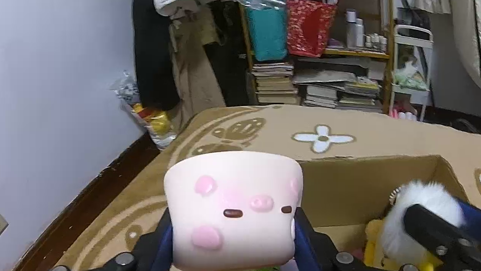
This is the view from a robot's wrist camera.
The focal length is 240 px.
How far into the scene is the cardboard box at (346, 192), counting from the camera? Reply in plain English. Relative to the camera, the cardboard box at (346, 192) sits at a depth of 22.3 cm.
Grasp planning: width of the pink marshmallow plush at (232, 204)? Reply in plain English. In reality, the pink marshmallow plush at (232, 204) is 6.2 cm wide.
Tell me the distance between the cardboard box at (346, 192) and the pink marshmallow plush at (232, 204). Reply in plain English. The actual distance between the cardboard box at (346, 192) and the pink marshmallow plush at (232, 204) is close to 17.2 cm.
